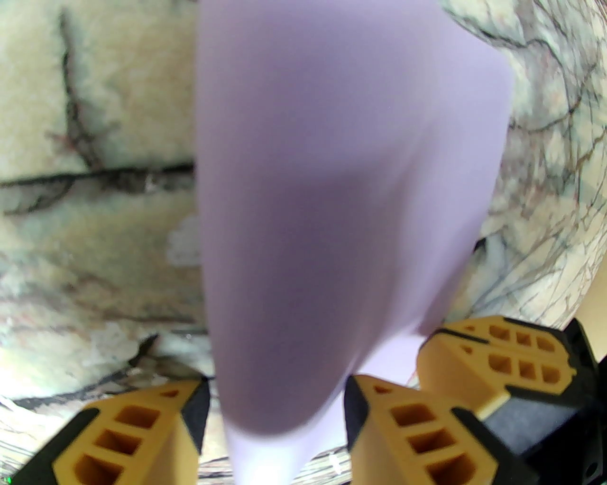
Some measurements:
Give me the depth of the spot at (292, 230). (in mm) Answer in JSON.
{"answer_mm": 62}
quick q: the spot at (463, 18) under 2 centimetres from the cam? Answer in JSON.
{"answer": false}
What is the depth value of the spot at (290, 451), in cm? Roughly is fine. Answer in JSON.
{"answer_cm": 11}
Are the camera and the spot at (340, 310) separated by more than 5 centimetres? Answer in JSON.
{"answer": true}
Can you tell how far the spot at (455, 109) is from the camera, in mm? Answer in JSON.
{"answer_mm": 62}
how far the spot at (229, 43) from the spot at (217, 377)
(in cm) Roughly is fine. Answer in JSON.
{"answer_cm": 9}
